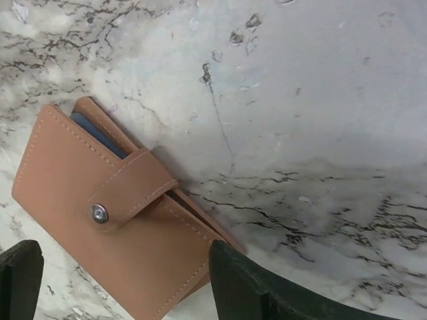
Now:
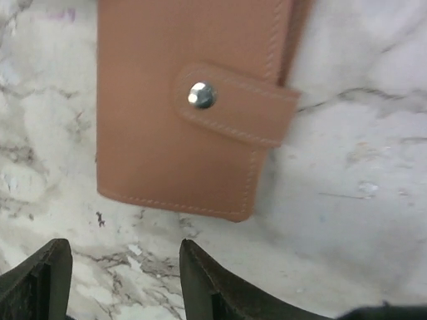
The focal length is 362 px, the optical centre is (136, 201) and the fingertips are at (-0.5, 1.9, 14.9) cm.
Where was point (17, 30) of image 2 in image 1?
out of view
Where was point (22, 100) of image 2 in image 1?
out of view
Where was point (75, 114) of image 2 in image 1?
[11, 217]
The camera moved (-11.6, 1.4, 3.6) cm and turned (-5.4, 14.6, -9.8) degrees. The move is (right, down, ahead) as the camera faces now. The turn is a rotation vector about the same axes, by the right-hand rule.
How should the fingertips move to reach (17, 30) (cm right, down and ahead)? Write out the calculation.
Match in image 1: out of view, so can't triangulate
Depth ≈ 18.1 cm
Right of the camera ≈ -6.0 cm
Down from the camera ≈ -8.7 cm
From the fingertips = (right, down, depth) − fingertips = (-6.0, -8.7, 18.1) − (-0.5, 1.9, 14.9) = (-5.5, -10.6, 3.2) cm
Would the fingertips close on that exact spot? no
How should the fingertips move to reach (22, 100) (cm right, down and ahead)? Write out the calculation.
Match in image 1: out of view, so can't triangulate
Depth ≈ 19.7 cm
Right of the camera = (x − centre x) × depth / focal length = (22 − 136) × 19.7 / 362 = -6.2 cm
Down from the camera = (y − centre y) × depth / focal length = (100 − 201) × 19.7 / 362 = -5.5 cm
From the fingertips = (right, down, depth) − fingertips = (-6.2, -5.5, 19.7) − (-0.5, 1.9, 14.9) = (-5.7, -7.4, 4.8) cm
Would the fingertips close on that exact spot? no
